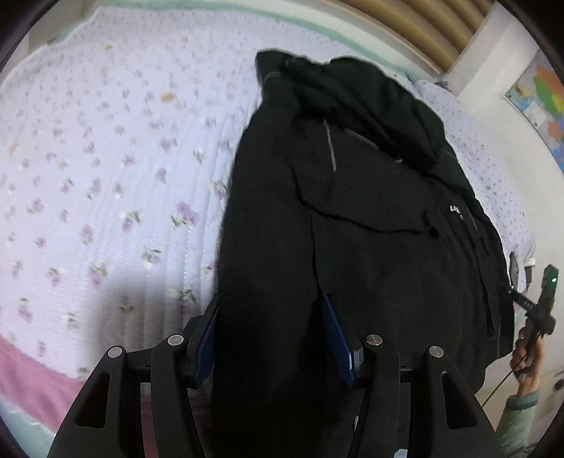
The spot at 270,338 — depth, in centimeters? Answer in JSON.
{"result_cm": 10.3}
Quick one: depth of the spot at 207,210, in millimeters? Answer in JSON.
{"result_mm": 138}
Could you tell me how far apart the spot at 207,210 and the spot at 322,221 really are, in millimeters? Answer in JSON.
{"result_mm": 80}
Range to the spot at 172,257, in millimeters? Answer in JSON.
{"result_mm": 117}
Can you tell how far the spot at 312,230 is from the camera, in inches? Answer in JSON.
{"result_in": 5.8}
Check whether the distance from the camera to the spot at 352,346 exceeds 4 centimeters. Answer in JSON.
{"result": true}
